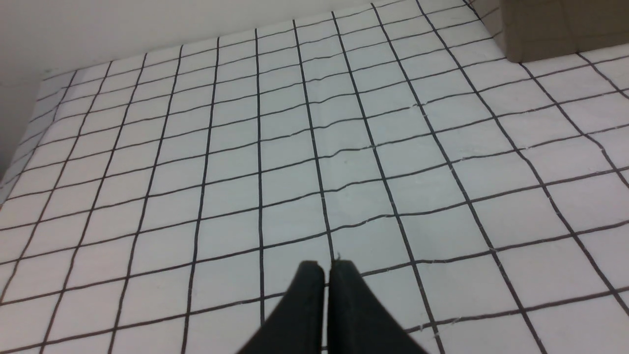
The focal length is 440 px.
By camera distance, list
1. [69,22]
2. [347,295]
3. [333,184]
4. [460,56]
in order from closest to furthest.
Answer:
[347,295] → [333,184] → [460,56] → [69,22]

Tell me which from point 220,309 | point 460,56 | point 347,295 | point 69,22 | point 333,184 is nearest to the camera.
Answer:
point 347,295

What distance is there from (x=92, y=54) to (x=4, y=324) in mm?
378

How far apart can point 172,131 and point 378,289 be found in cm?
26.1

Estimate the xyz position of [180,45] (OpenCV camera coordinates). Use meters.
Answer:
(-0.171, -0.172, 0.558)

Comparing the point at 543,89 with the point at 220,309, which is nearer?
the point at 220,309

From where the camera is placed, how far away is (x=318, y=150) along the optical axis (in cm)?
36.5

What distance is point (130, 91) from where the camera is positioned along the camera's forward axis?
493 mm

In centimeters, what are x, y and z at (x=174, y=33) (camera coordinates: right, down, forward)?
(-17.5, -18.4, 55.0)

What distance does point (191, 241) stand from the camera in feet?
1.042

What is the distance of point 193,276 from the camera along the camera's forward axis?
295 millimetres

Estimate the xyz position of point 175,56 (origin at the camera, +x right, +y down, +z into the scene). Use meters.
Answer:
(-0.170, -0.151, 0.535)

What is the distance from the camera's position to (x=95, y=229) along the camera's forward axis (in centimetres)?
34.5

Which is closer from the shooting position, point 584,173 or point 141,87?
point 584,173

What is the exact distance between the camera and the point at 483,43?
0.433 m

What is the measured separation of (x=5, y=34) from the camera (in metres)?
0.534

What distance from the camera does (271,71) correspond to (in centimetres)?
46.9

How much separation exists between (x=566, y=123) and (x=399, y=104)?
130mm

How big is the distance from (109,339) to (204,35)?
0.396 meters

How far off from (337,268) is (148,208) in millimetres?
280

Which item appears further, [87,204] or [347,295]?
[87,204]

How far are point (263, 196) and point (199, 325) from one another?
0.107 meters

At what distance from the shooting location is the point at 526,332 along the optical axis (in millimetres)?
232
